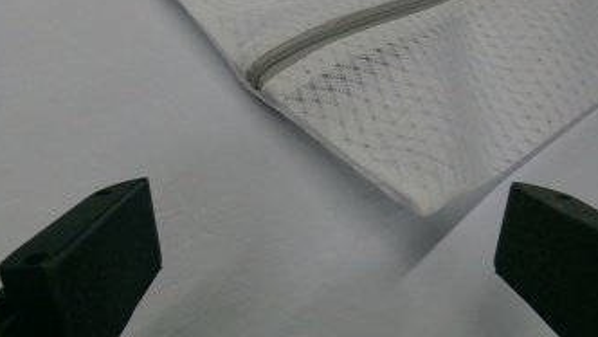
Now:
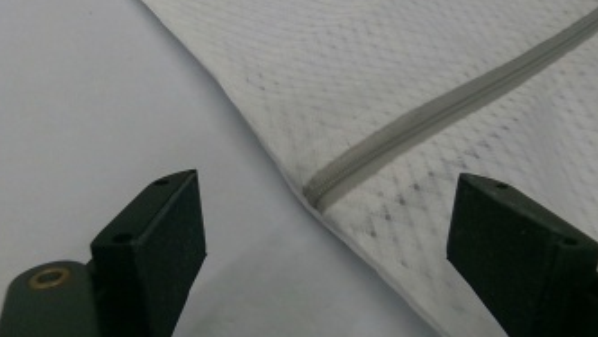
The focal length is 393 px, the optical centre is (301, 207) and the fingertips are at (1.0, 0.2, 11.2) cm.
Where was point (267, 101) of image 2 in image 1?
[221, 13]
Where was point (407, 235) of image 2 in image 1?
[328, 97]
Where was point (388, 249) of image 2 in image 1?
[312, 108]
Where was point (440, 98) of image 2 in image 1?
[366, 10]
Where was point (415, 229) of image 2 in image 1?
[333, 93]
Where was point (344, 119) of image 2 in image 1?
[282, 22]
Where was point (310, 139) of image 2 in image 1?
[253, 36]
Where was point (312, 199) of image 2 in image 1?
[253, 80]
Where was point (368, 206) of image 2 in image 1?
[297, 79]
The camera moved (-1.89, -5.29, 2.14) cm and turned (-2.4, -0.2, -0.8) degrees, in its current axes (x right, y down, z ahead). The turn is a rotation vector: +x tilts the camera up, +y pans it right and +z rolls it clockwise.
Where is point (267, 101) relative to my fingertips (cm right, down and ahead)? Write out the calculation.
Match in image 1: (221, 13)
Lens distortion: small
Corrected for the turn = (221, 13) rotated by (2.4, 0.2, 0.8) degrees = (224, -9)
Parallax in y = -9 - 101 = -110 px
Pixels from centre = -9 - 207 = -216 px
Depth = (focal length * move down - pixels from centre * move ahead) / parallax = (393 * (-5.29) - (-216) * 2.14) / (-110) = (-2078.97 - (-462.24)) / (-110) = -1616.73 / (-110) = 14.7 cm
Right of the camera = (x - centre x) * depth / focal length = (267 - 301) * 14.7 / 393 = -1.3 cm
Down from the camera = (y - centre y) * depth / focal length = (101 - 207) * 14.7 / 393 = -4.0 cm
From the fingertips = (right, down, depth) - fingertips = (-1.3, -4.0, 14.7) - (1.0, 0.2, 11.2) = (-2.3, -4.2, 3.5) cm
Between the fingers? no
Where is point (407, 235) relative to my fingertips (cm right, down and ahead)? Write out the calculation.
Match in image 1: (328, 97)
Lens distortion: small
Corrected for the turn = (328, 97) rotated by (2.4, 0.2, 0.8) degrees = (331, 79)
Parallax in y = 79 - 235 = -156 px
Pixels from centre = 79 - 207 = -128 px
Depth = (focal length * move down - pixels from centre * move ahead) / parallax = (393 * (-5.29) - (-128) * 2.14) / (-156) = (-2078.97 - (-273.92)) / (-156) = -1805.05 / (-156) = 11.6 cm
Right of the camera = (x - centre x) * depth / focal length = (407 - 301) * 11.6 / 393 = 3.1 cm
Down from the camera = (y - centre y) * depth / focal length = (235 - 207) * 11.6 / 393 = 0.8 cm
From the fingertips = (right, down, depth) - fingertips = (3.1, 0.8, 11.6) - (1.0, 0.2, 11.2) = (2.1, 0.6, 0.4) cm
Between the fingers? maybe
